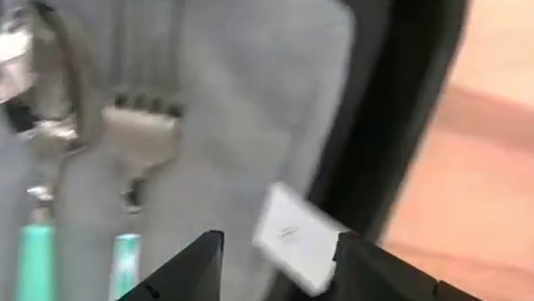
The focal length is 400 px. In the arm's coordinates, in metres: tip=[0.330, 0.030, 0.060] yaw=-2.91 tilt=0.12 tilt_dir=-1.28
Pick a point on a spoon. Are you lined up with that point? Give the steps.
Spoon: pixel (32, 66)
Where the gripper would land: (272, 194)
Offset right in the picture ≈ -0.095 m
Offset up in the picture ≈ 0.052 m
Picture right, in the arm's axes = (cos(yaw), sin(yaw)) = (cos(-2.91), sin(-2.91)) = (-0.973, -0.230)
Picture up, in the arm's axes = (-sin(yaw), cos(yaw)) = (0.230, -0.973)
Move = offset right · picture right + offset up · picture up = -0.095 · (-0.973, -0.230) + 0.052 · (0.230, -0.973) = (0.104, -0.029) m
Target = tip + move = (0.330, 0.030) + (0.104, -0.029) = (0.434, 0.001) m
Distance to move = √(0.104² + (-0.029)²) = 0.108 m
Lined up (within 0.02 m)? 0.108 ≥ 0.02, so no
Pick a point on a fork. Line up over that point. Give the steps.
Fork: pixel (142, 132)
Where the gripper would land: (272, 194)
Offset right in the picture ≈ -0.053 m
Offset up in the picture ≈ 0.026 m
Picture right, in the arm's axes = (cos(yaw), sin(yaw)) = (cos(-2.91), sin(-2.91)) = (-0.973, -0.230)
Picture up, in the arm's axes = (-sin(yaw), cos(yaw)) = (0.230, -0.973)
Move = offset right · picture right + offset up · picture up = -0.053 · (-0.973, -0.230) + 0.026 · (0.230, -0.973) = (0.058, -0.013) m
Target = tip + move = (0.330, 0.030) + (0.058, -0.013) = (0.388, 0.017) m
Distance to move = √(0.058² + (-0.013)²) = 0.059 m
Lined up before the move (within 0.02 m)? 0.059 ≥ 0.02, so no
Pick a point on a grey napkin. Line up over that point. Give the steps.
Grey napkin: pixel (226, 89)
Where the gripper would land: (272, 194)
Offset right in the picture ≈ -0.020 m
Offset up in the picture ≈ 0.044 m
Picture right, in the arm's axes = (cos(yaw), sin(yaw)) = (cos(-2.91), sin(-2.91)) = (-0.973, -0.230)
Picture up, in the arm's axes = (-sin(yaw), cos(yaw)) = (0.230, -0.973)
Move = offset right · picture right + offset up · picture up = -0.020 · (-0.973, -0.230) + 0.044 · (0.230, -0.973) = (0.030, -0.038) m
Target = tip + move = (0.330, 0.030) + (0.030, -0.038) = (0.360, -0.008) m
Distance to move = √(0.030² + (-0.038)²) = 0.048 m
Lined up before the move (within 0.02 m)? 0.048 ≥ 0.02, so no
